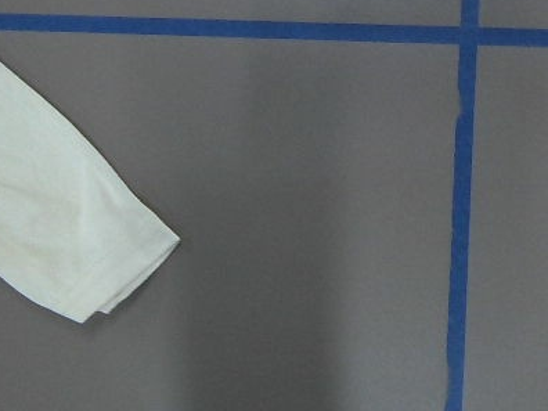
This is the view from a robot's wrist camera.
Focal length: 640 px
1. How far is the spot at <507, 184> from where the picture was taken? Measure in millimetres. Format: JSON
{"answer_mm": 347}
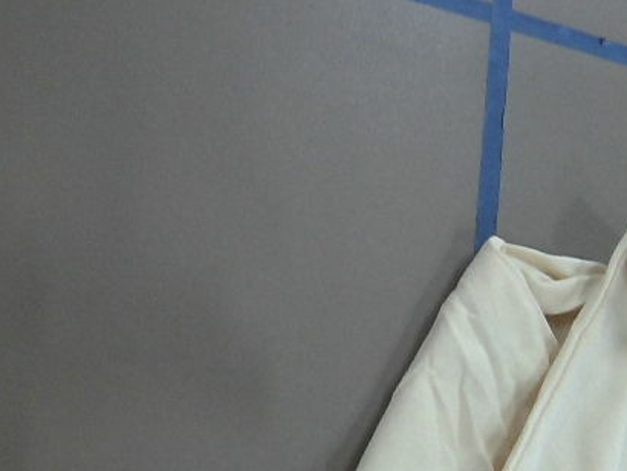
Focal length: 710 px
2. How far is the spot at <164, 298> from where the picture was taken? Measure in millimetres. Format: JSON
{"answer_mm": 241}
